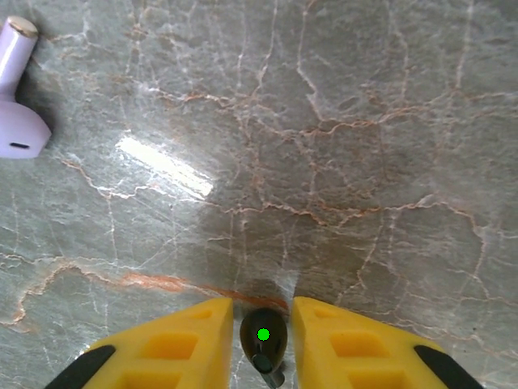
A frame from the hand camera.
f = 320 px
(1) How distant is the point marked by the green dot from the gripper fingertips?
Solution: About 0.3 inches straight-line.
